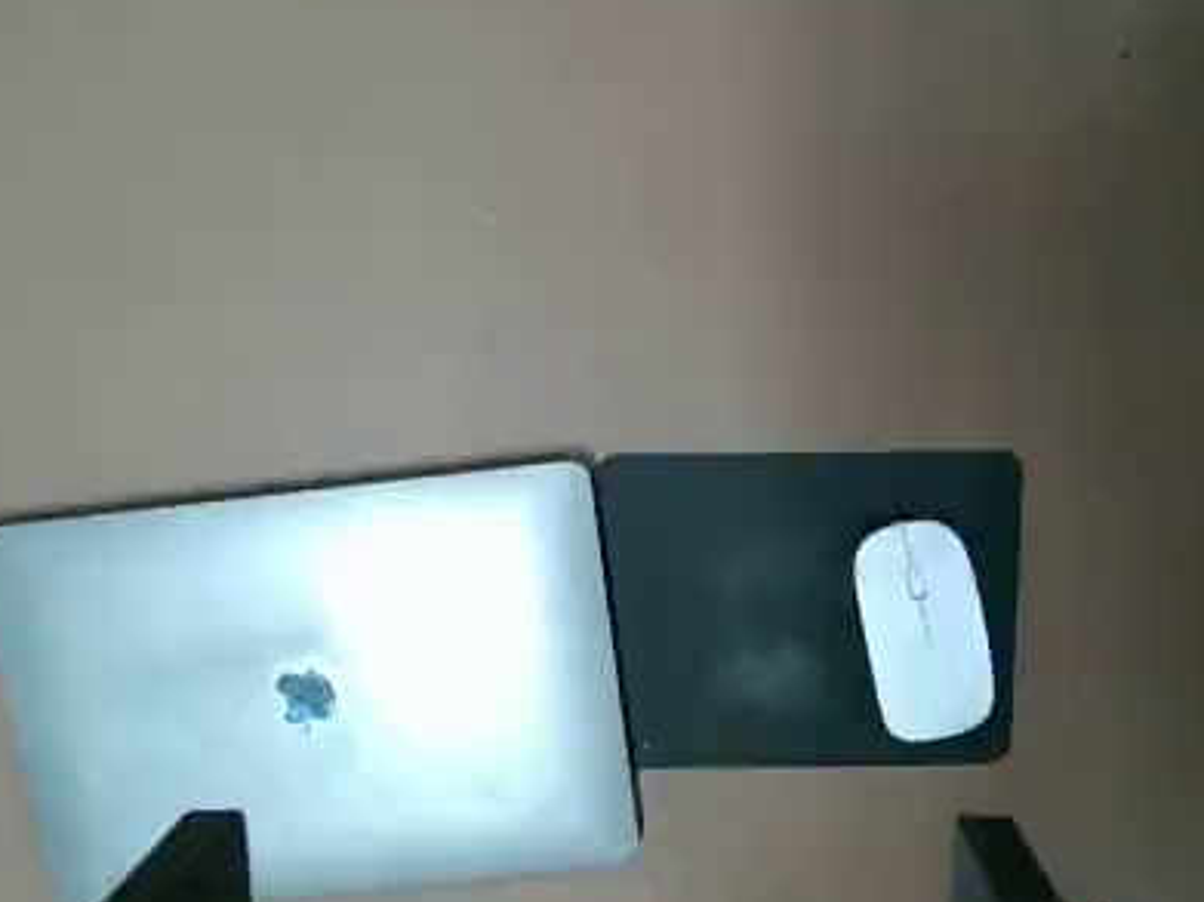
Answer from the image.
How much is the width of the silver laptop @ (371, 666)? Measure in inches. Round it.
8 inches
